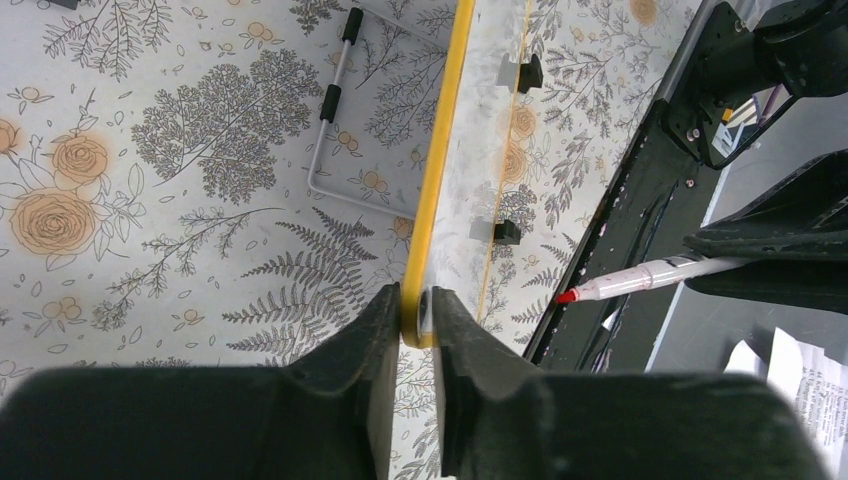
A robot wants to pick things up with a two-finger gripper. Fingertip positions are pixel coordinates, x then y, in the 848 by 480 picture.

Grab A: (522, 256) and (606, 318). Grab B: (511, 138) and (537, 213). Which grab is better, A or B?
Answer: A

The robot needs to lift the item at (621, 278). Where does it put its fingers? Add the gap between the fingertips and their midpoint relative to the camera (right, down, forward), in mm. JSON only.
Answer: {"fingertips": [[569, 244], [585, 317]], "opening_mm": 32, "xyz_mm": [63, 15, 180]}

